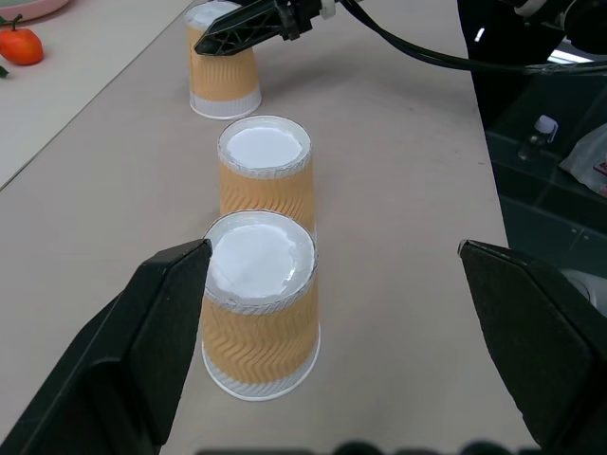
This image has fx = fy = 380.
1. Tell me the distance from the camera to the point at (x=140, y=222).
[A] 0.46 m
[B] 0.29 m
[C] 0.18 m
B
2. how far apart the point at (x=79, y=206) and the point at (x=238, y=217)
[A] 0.05 m
[B] 0.19 m
[C] 0.09 m
B
3. In this picture, how far from the camera is the point at (x=27, y=290)?
[A] 1.08 m
[B] 0.25 m
[C] 0.52 m
[D] 0.12 m
B
4. Please compute the straight-line distance between the point at (x=130, y=171) and the point at (x=27, y=290).
[A] 0.03 m
[B] 0.01 m
[C] 0.06 m
[D] 0.13 m
D
5. Give me the depth of the point at (x=113, y=215).
[A] 0.15 m
[B] 0.29 m
B
6. How far would I have to move to get from the point at (x=113, y=215) to the point at (x=248, y=100) in a straight line?
[A] 0.76 m
[B] 0.17 m
[C] 0.08 m
[D] 0.36 m
B
7. How much distance separates the camera from the point at (x=79, y=206)?
[A] 0.30 m
[B] 0.19 m
[C] 0.48 m
[D] 0.12 m
A
8. the point at (x=130, y=171) further than 0.46 m from cam
[A] Yes
[B] No
B
